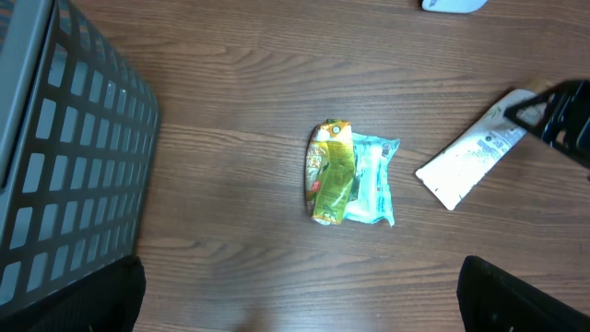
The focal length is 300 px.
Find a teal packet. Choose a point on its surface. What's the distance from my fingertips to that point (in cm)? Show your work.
Where the fingertips would meet: at (292, 273), depth ~ 9.5 cm
Teal packet: at (370, 207), depth ~ 40.1 cm
Forward = object depth - fingertip depth = 40.1 - 9.5 = 30.6 cm
Right of the fingertips ~ 10.0 cm
Down from the fingertips ~ 2.0 cm
Straight-line distance = sqrt(forward**2 + right**2 + down**2) = sqrt(30.6**2 + 10.0**2 + 2.0**2) = 32.3 cm
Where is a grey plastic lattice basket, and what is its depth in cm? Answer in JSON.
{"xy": [80, 116], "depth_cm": 23.1}
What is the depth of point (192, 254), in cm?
42.7
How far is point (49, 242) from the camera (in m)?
0.222
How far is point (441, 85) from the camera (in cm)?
44.6
